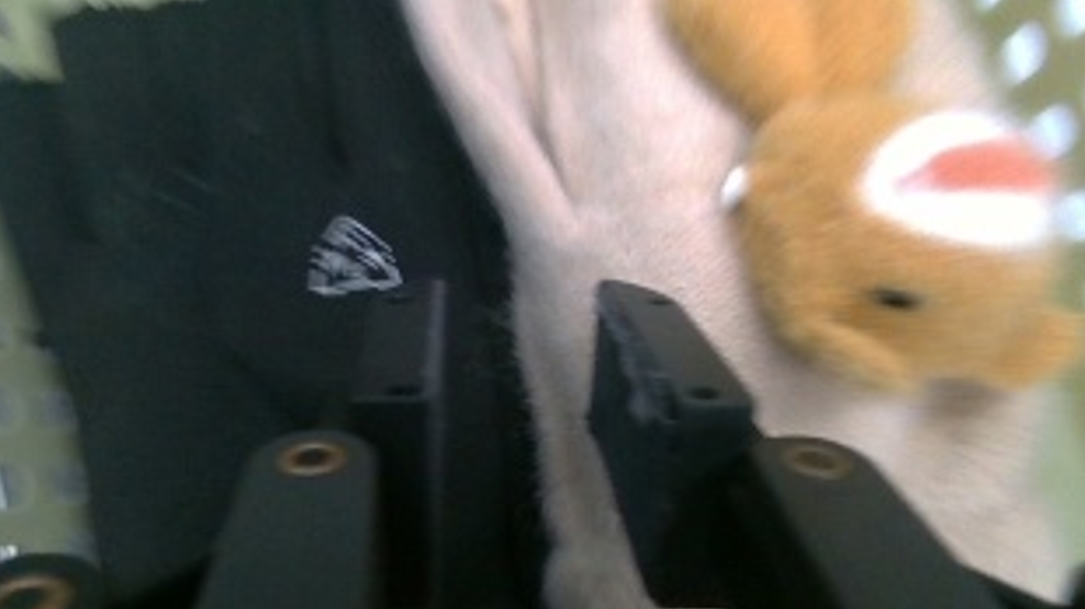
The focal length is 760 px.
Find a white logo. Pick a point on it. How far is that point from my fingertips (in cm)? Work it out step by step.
Where the fingertips would meet: pixel (540, 377), depth ~ 11.2 cm
White logo: pixel (351, 267), depth ~ 13.4 cm
Forward = object depth - fingertip depth = 13.4 - 11.2 = 2.2 cm
Right of the fingertips ~ -3.1 cm
Down from the fingertips ~ -1.9 cm
Distance = sqrt(forward**2 + right**2 + down**2) = sqrt(2.2**2 + (-3.1)**2 + (-1.9)**2) = 4.2 cm
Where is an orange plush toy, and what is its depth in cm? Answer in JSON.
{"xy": [890, 194], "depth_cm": 12.6}
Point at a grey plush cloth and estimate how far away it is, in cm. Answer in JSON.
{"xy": [603, 138], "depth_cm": 13.5}
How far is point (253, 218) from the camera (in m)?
0.135
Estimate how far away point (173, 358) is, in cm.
13.4
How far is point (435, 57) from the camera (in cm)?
14.0
